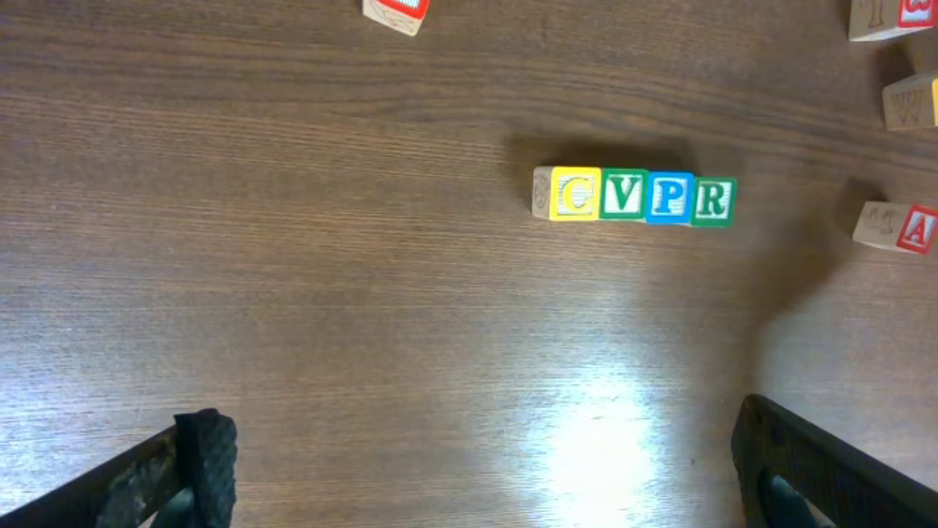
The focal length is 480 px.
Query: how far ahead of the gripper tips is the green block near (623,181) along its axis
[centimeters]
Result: approximately 19.6 cm
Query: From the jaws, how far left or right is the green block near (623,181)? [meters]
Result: right: 0.089 m
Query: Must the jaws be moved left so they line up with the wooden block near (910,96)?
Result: nope
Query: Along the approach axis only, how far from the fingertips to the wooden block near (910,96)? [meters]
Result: approximately 0.267 m
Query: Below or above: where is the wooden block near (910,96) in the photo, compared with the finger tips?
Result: above
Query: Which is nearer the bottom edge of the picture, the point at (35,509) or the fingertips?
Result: the point at (35,509)
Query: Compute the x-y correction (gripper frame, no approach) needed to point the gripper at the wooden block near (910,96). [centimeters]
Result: right: 29.9 cm and up: 3.4 cm
